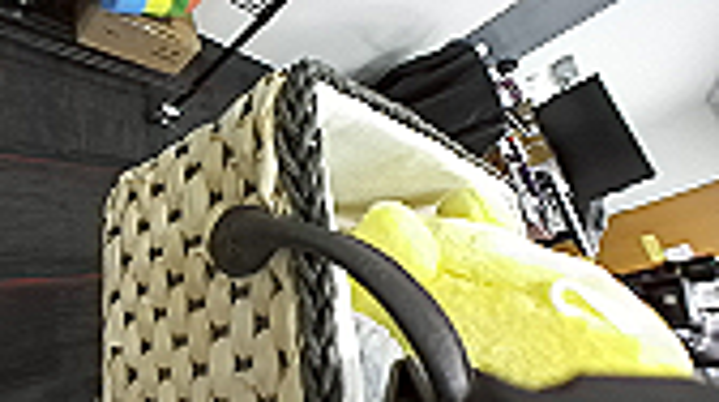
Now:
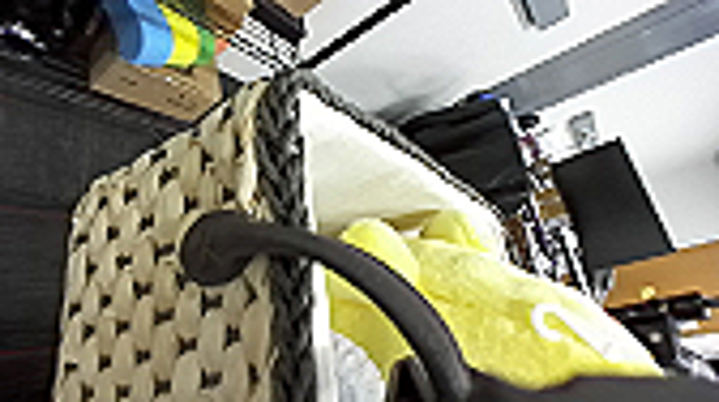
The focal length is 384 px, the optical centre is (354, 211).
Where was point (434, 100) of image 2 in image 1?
[413, 52]
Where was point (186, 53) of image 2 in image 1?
[160, 2]
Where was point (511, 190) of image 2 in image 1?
[488, 123]
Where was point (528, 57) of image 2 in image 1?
[500, 3]
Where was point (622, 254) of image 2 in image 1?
[611, 183]
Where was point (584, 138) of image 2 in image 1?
[566, 82]
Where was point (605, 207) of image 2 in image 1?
[587, 142]
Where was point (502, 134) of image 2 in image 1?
[475, 74]
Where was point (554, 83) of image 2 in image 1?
[530, 25]
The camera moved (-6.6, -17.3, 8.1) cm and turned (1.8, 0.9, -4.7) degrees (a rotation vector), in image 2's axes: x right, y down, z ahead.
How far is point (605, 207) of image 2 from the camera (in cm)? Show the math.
Same point in image 1: (587, 142)
Lens distortion: small
With the camera's turn undone = (587, 142) rotated by (-1.8, -0.9, 4.7) degrees = (582, 174)
Shift in y = 174 - 207 = -33 px
Pixels from centre = 174 - 211 = -37 px
Depth = (focal length * move down - pixels from centre * move ahead) / shift = (384 * (-17.3) - (-37) * 8.1) / (-33) = (-6643.2 - (-299.7)) / (-33) = -6343.5 / (-33) = 192.2 cm
